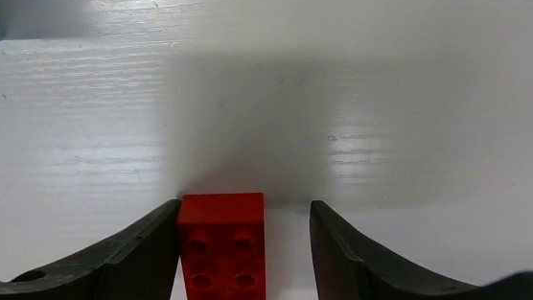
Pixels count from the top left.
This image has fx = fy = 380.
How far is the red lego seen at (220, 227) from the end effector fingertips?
Around 2.2 centimetres to the red lego.

